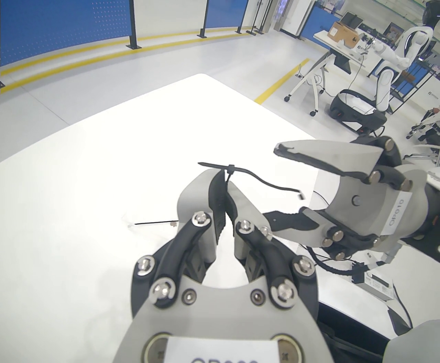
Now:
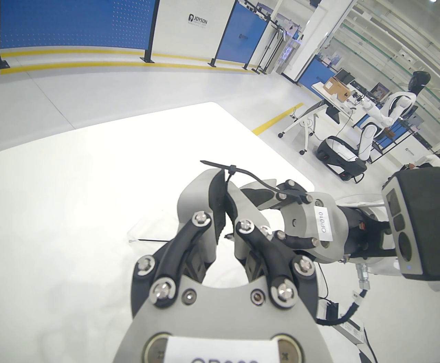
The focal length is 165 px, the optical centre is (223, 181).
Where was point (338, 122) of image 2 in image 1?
[349, 72]
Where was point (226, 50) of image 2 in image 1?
[214, 16]
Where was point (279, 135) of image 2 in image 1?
[285, 99]
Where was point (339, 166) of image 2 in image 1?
[356, 122]
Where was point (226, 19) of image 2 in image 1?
out of view
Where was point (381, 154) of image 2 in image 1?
[402, 102]
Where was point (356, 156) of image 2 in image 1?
[374, 108]
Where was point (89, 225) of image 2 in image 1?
[88, 217]
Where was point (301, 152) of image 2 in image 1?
[312, 114]
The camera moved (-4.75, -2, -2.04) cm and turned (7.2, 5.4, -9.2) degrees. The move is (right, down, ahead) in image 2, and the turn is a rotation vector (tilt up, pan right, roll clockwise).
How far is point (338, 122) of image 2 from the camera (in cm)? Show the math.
Match in image 1: (349, 72)
Lens distortion: too large to triangulate
Depth ≈ 206.5 cm
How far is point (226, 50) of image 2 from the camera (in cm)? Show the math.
Match in image 1: (214, 16)
Lens distortion: too large to triangulate
Depth ≈ 307.6 cm
